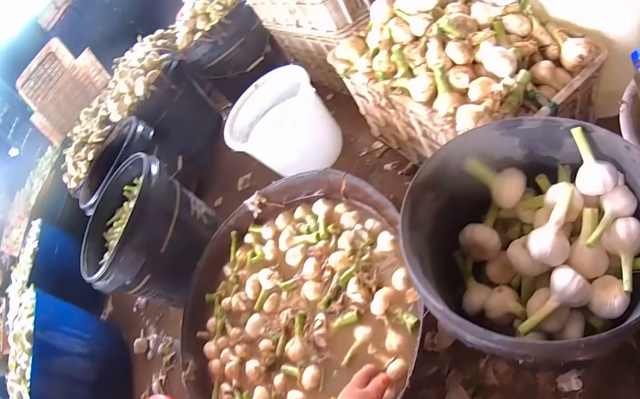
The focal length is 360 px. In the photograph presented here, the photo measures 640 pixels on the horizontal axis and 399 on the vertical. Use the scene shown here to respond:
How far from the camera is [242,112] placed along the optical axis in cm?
106.0

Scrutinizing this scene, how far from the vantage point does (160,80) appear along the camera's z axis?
127.7 cm

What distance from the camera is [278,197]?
865 mm

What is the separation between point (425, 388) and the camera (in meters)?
0.59

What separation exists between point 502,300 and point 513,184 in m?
0.17

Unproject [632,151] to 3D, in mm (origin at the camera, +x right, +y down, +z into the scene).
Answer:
(356, -77, 305)

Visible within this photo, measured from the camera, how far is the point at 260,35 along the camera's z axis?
1399mm

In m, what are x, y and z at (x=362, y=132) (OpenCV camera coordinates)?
(0.128, -0.213, 1.138)

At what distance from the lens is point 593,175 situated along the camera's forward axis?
344 mm

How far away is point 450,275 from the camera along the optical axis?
0.49 metres

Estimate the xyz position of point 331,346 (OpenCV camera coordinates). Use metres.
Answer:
(0.012, 0.265, 0.620)

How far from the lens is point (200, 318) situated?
0.83 metres

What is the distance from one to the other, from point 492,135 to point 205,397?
777 millimetres

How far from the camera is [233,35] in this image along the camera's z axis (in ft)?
4.27
